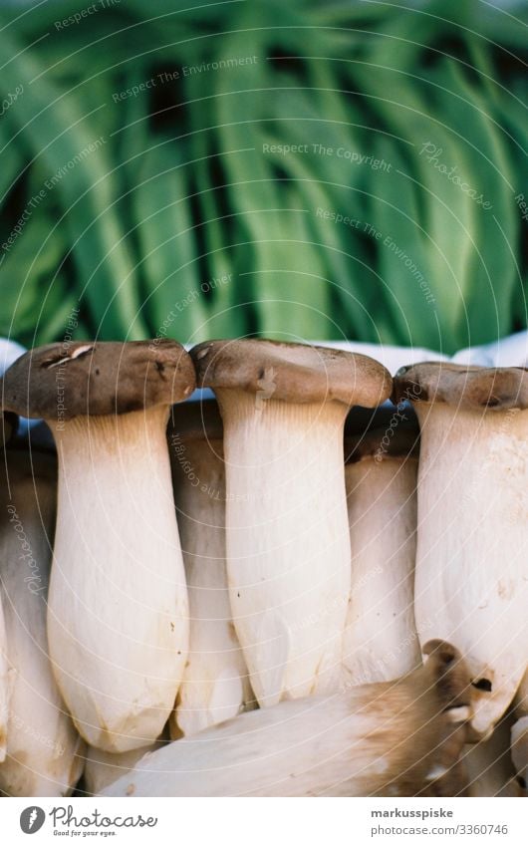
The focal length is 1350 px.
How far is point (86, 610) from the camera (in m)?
0.389
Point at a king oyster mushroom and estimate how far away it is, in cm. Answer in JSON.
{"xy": [321, 743], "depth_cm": 38.4}
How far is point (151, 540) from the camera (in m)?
0.393
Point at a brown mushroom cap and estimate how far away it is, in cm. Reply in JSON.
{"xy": [292, 371], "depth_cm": 37.9}
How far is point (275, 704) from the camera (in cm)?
39.4
